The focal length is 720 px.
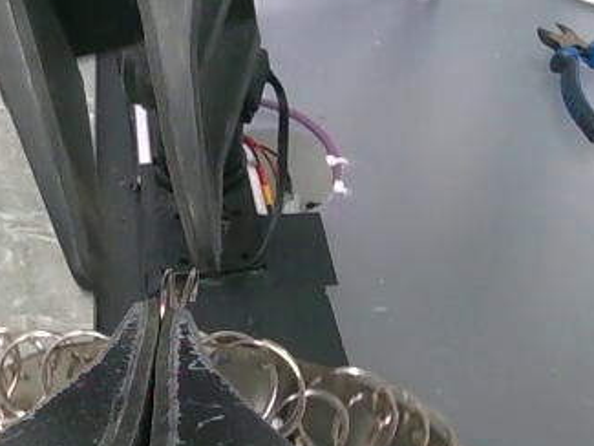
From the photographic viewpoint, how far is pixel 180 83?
0.136 meters

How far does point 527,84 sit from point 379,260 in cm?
25.3

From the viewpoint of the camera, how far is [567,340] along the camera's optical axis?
0.458 metres

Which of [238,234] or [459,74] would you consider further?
[459,74]

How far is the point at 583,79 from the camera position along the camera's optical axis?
656 mm

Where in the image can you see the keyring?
(181, 282)

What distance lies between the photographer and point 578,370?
17.46 inches

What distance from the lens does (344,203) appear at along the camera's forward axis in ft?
1.718

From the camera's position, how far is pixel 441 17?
71.4 centimetres

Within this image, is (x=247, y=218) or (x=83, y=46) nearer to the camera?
(x=83, y=46)

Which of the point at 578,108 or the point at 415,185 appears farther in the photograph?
the point at 578,108

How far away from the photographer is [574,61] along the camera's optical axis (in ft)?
2.120

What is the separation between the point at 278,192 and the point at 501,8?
0.355 meters

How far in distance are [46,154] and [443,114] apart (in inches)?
19.84

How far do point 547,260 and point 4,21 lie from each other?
1.430ft

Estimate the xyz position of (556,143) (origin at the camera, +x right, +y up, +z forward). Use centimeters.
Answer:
(19.9, 6.2, 59.2)

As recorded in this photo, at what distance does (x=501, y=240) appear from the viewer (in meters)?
0.512

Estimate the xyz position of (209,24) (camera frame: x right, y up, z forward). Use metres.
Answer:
(-0.020, 0.044, 0.160)
